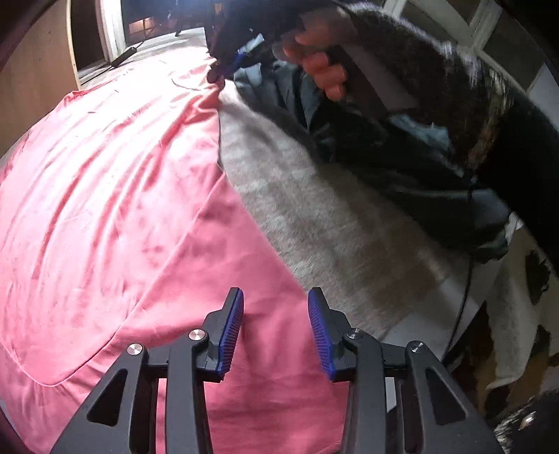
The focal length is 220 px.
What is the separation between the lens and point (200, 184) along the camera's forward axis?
6.57 inches

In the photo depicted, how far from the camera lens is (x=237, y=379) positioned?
11.4cm

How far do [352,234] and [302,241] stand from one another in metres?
0.043

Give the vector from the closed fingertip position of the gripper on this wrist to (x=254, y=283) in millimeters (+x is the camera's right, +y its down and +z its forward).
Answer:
(-15, -3, 9)

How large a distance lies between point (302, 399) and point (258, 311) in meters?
0.071

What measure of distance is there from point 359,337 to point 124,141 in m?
0.287

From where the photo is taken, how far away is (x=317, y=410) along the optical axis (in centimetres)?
11.3

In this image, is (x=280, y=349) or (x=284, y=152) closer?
(x=280, y=349)

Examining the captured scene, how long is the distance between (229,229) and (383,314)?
0.135 m

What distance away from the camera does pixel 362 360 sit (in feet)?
0.202

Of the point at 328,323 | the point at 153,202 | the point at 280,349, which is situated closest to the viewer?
the point at 328,323

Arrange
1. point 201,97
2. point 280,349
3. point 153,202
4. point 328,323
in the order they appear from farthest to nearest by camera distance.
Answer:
point 201,97
point 153,202
point 280,349
point 328,323

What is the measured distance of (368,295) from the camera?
0.491ft

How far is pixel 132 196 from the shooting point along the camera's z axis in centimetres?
16.0

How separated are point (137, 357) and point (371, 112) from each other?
0.183m

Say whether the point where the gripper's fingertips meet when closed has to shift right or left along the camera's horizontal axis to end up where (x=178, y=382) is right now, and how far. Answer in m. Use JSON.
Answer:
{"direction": "left", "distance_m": 0.032}

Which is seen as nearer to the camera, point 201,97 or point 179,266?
point 179,266

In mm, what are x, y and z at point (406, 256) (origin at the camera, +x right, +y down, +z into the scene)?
(116, 19, 169)

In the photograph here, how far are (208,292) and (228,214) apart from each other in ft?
0.194

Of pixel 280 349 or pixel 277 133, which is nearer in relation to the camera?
pixel 280 349

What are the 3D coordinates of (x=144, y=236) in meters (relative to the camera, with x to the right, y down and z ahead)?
(-0.108, 0.001, 0.150)

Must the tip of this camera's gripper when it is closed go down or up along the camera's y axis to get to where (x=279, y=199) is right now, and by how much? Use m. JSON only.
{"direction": "up", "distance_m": 0.063}

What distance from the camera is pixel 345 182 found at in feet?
0.611

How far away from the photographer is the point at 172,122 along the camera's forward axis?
0.195 metres

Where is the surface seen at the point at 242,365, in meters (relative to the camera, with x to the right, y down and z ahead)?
(-0.022, 0.083, 0.118)

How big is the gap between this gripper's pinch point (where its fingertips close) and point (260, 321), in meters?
0.023

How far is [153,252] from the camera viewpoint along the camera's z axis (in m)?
0.146
